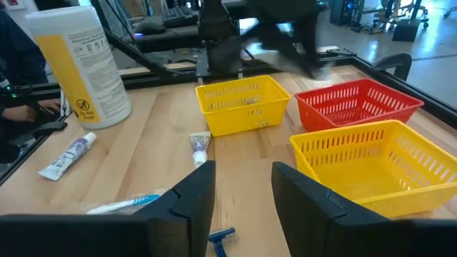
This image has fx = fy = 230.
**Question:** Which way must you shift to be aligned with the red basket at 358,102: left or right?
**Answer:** Should be right.

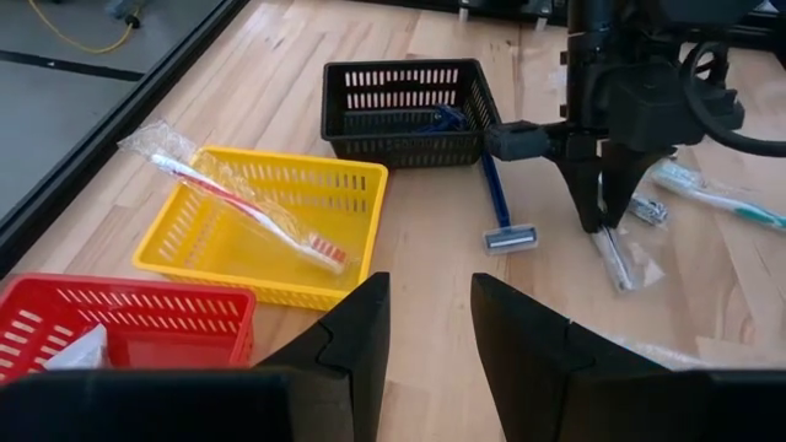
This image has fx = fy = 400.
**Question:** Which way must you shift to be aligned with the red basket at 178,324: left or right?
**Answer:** Should be left.

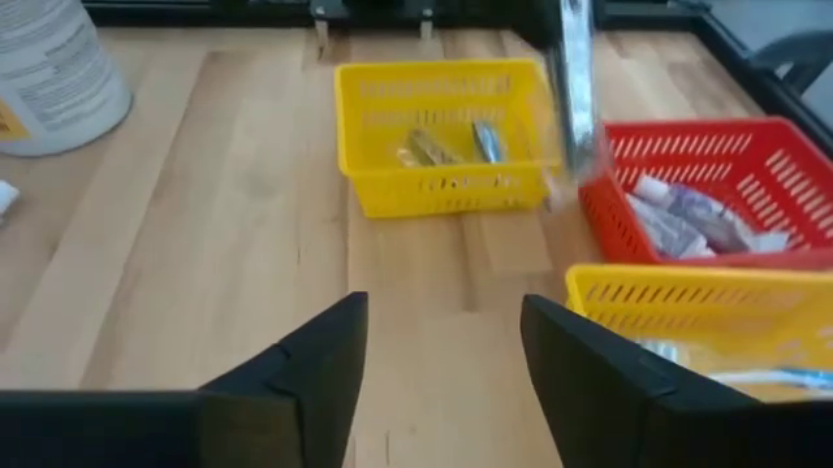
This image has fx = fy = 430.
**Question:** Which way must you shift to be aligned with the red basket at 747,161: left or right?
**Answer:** Should be right.

